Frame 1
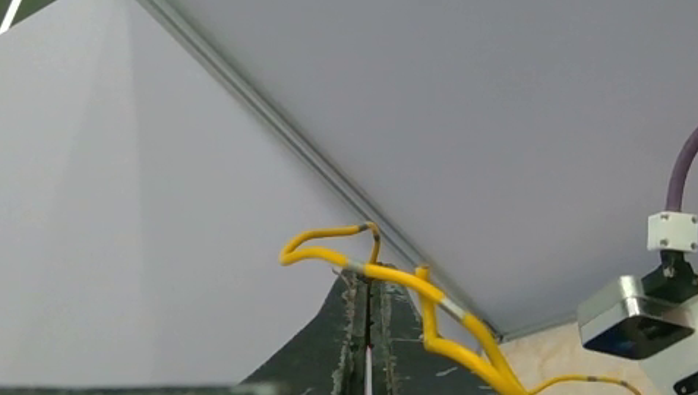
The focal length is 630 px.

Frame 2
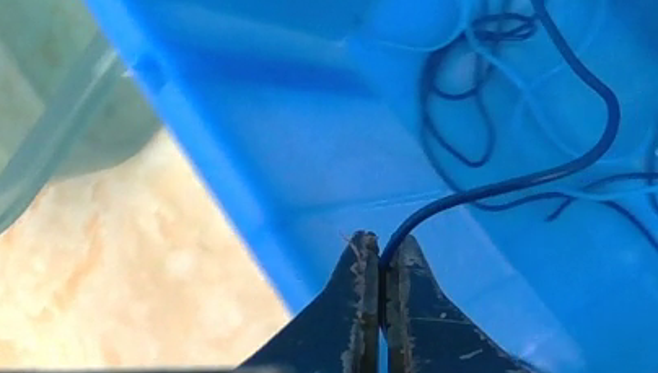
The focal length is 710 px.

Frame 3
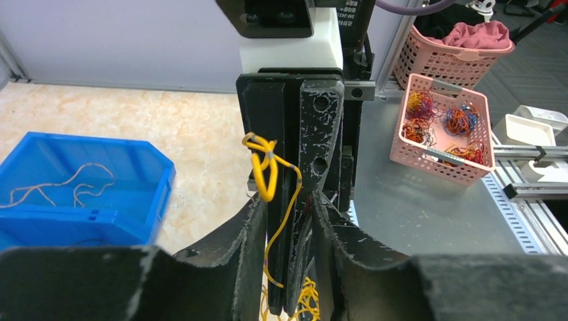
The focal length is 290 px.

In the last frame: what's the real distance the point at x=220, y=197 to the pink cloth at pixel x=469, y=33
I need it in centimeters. That's roughly 82.9 centimeters.
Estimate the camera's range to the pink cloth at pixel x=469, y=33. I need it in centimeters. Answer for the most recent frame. Its depth is about 82.5 centimeters.
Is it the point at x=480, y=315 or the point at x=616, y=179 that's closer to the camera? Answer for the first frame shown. I'd say the point at x=616, y=179.
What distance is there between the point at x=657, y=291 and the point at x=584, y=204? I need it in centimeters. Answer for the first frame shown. Just about 73.0 centimeters.
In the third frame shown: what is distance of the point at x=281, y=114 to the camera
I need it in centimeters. About 15.2 centimeters.
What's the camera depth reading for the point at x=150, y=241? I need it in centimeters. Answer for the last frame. Roughly 47.4 centimeters.
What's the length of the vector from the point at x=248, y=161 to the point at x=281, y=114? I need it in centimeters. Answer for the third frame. 51.4 centimeters
